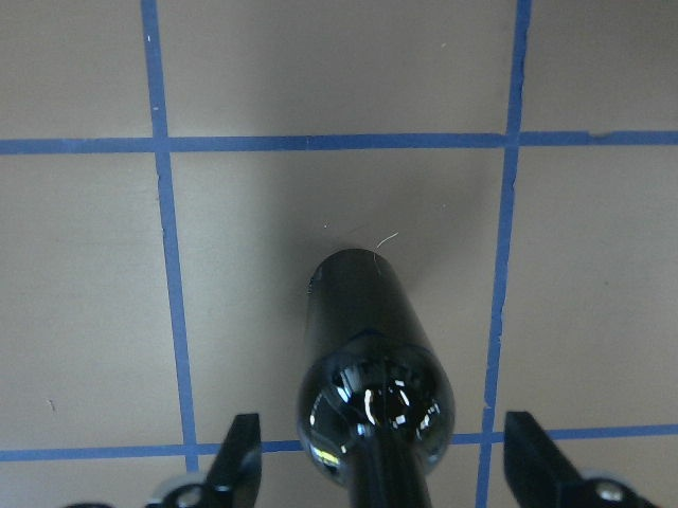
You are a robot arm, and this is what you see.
(1) What's the range from the camera to the spot at pixel (x=154, y=493)?
Solution: 0.401 m
(2) What's the range from the camera to the spot at pixel (x=631, y=116)?
Solution: 0.341 m
(3) What's the range from the camera to the spot at pixel (x=277, y=87)?
Solution: 0.325 m
(4) What's the range from the camera to the spot at pixel (x=551, y=461)?
Solution: 0.119 m
(5) What's the range from the camera to the spot at pixel (x=92, y=110)?
Solution: 0.323 m
